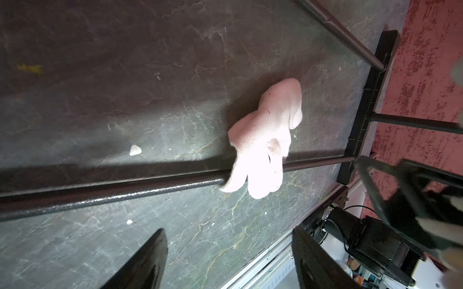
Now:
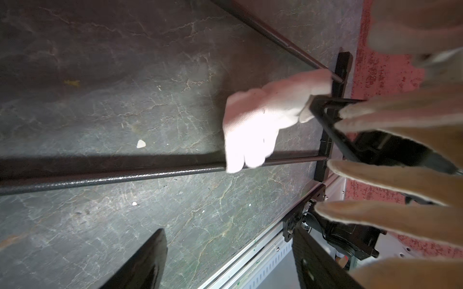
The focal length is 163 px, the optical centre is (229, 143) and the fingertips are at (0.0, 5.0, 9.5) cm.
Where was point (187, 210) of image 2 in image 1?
[194, 224]
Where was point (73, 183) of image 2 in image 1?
[48, 209]
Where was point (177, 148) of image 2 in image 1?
[182, 154]
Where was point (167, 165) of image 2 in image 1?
[170, 174]
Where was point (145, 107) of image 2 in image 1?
[139, 102]
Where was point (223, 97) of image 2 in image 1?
[240, 88]
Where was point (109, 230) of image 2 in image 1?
[99, 253]
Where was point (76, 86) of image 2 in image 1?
[37, 74]
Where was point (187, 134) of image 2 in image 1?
[194, 136]
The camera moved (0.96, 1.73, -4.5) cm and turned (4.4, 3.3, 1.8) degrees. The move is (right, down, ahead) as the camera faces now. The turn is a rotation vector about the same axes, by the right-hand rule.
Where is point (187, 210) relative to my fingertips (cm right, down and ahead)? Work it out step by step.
Match in image 1: (194, 224)
Lens distortion: small
Without the rotation = (194, 224) rotated by (-4.4, -3.3, -1.8) degrees = (185, 243)
Parallax in y = 243 − 210 = 33 px
Pixels from centre = 243 − 143 = 100 px
Depth = (focal length × move down − pixels from centre × move ahead) / parallax = (163 × 1.73 − 100 × (-4.5)) / 33 = (281.99 − (-450)) / 33 = 731.99 / 33 = 22.2 cm
Right of the camera ≈ -5.8 cm
Down from the camera ≈ 8.6 cm
Offset = (right, down, depth) − fingertips = (-5.8, 8.6, 22.2) − (0.0, 5.0, 9.5) = (-5.8, 3.6, 12.7) cm
Between the fingers? no
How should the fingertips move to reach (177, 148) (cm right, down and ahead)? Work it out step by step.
Match in image 1: (182, 154)
Lens distortion: small
Without the rotation = (182, 154) rotated by (-4.4, -3.3, -1.8) degrees = (172, 169)
Parallax in y = 169 − 148 = 21 px
Pixels from centre = 169 − 143 = 26 px
Depth = (focal length × move down − pixels from centre × move ahead) / parallax = (163 × 1.73 − 26 × (-4.5)) / 21 = (281.99 − (-117)) / 21 = 398.99 / 21 = 19.0 cm
Right of the camera = (x − centre x) × depth / focal length = (177 − 229) × 19.0 / 163 = -6.1 cm
Down from the camera = (y − centre y) × depth / focal length = (148 − 143) × 19.0 / 163 = 0.6 cm
Offset = (right, down, depth) − fingertips = (-6.1, 0.6, 19.0) − (0.0, 5.0, 9.5) = (-6.1, -4.4, 9.5) cm
Between the fingers? no
